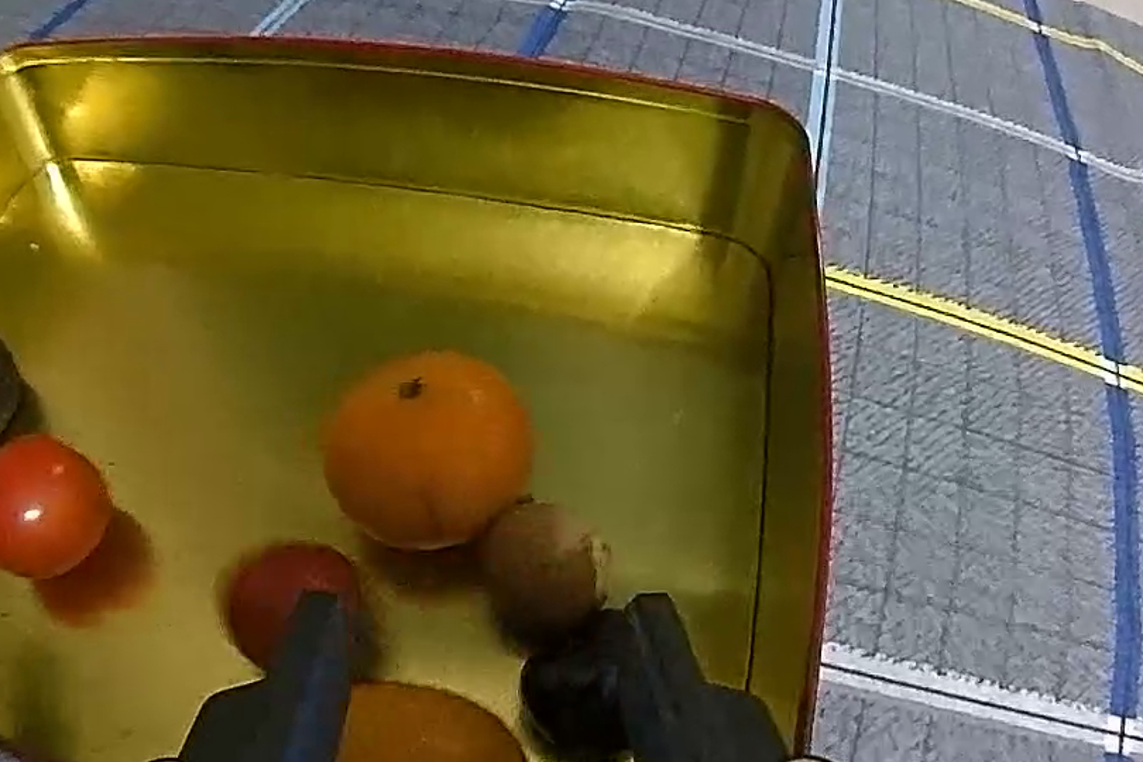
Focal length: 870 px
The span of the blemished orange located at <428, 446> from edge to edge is 4.0 cm.
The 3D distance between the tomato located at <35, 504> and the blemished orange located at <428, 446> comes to 8.2 cm.
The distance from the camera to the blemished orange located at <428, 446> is 16.0 cm.
